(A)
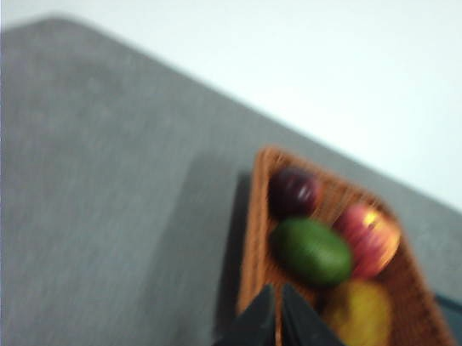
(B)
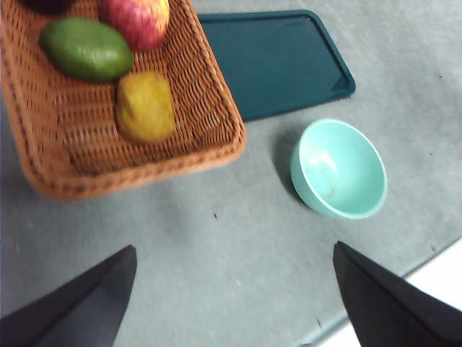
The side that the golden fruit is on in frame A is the right.
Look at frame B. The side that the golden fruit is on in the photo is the left.
